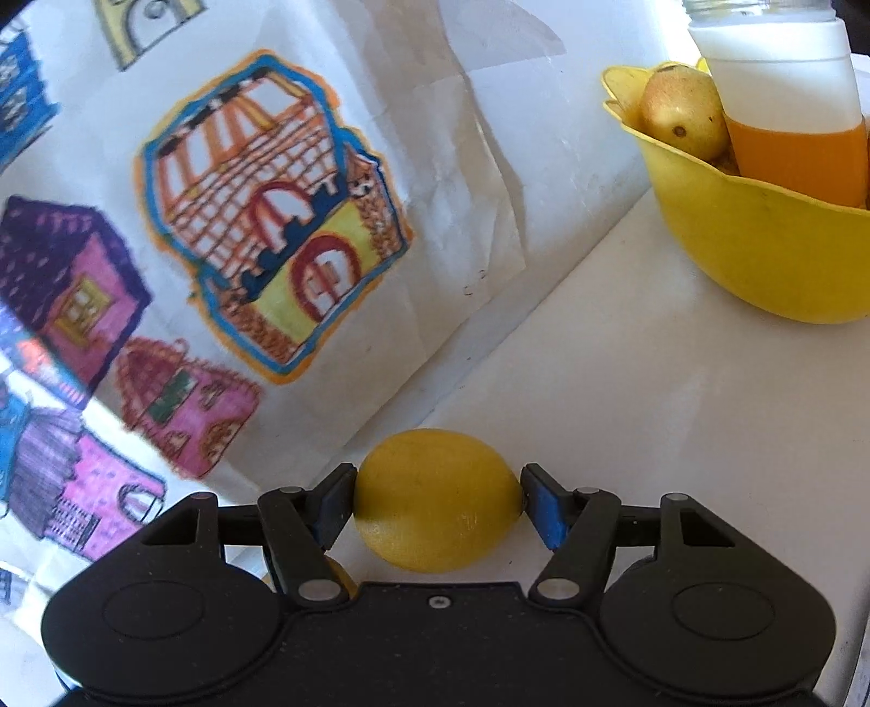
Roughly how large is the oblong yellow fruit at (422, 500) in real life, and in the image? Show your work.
Real size ≈ 5.2 cm
Endpoints: (354, 500), (522, 500)
Size in the image = 522 - 354 = 168 px
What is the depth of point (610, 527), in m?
0.07
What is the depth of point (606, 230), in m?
0.23
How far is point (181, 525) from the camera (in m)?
0.07
